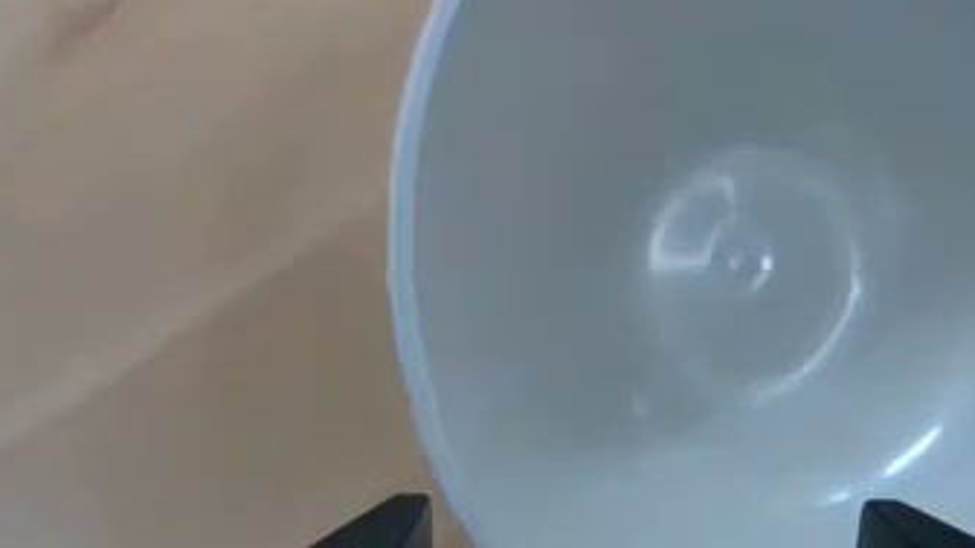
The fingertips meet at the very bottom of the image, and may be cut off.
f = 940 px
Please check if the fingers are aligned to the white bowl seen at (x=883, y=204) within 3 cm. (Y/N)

N.

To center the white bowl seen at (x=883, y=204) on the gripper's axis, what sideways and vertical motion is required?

Right by 0.052 m, up by 0.024 m.

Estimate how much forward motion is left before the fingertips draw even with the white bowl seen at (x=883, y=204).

~0.097 m.

